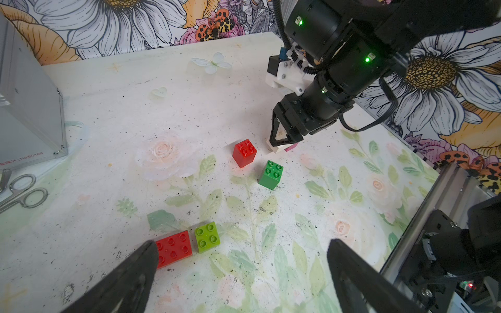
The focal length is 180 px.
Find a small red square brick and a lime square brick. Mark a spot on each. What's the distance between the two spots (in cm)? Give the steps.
Small red square brick: pixel (244, 151), depth ~ 32.4 cm
Lime square brick: pixel (206, 233), depth ~ 25.6 cm
Offset across the image ~ 12.4 cm
Depth offset = 32.4 - 25.6 = 6.8 cm
Distance = sqrt(offset across the image**2 + depth offset**2) = sqrt(12.4**2 + 6.8**2) = 14.1 cm
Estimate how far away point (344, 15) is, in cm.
18.7
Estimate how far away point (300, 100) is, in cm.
27.9
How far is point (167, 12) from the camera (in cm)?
48.9
